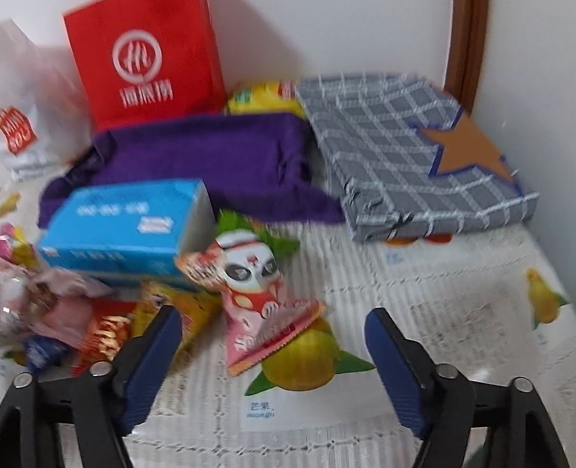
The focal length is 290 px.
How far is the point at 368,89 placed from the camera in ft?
1.415

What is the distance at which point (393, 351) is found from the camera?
3.32 inches

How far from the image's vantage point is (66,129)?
38.4 centimetres

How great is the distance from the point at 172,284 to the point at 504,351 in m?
0.278

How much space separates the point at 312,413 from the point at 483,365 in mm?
134

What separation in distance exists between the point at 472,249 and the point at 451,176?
0.333 ft

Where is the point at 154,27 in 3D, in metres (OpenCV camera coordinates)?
(-0.187, -0.297, 0.309)

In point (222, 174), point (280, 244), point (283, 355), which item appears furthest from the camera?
point (222, 174)

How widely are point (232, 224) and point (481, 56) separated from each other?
0.570 m

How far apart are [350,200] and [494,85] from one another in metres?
0.436

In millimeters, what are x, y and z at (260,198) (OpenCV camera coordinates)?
(-26, -33, 272)

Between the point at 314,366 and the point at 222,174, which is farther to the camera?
the point at 222,174

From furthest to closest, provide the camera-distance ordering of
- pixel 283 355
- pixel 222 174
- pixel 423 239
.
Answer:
1. pixel 222 174
2. pixel 423 239
3. pixel 283 355

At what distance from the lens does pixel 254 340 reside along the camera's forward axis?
0.583 ft

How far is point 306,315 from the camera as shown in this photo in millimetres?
212

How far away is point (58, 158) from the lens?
0.405 m

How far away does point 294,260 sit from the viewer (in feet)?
0.838

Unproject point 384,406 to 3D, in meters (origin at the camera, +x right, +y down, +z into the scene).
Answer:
(0.064, 0.113, 0.160)

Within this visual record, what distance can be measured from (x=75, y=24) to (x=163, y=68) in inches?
7.04

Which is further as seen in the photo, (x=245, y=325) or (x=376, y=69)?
(x=376, y=69)

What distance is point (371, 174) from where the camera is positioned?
0.281 metres

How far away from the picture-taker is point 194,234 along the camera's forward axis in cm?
22.7

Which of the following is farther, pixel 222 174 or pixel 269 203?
pixel 222 174
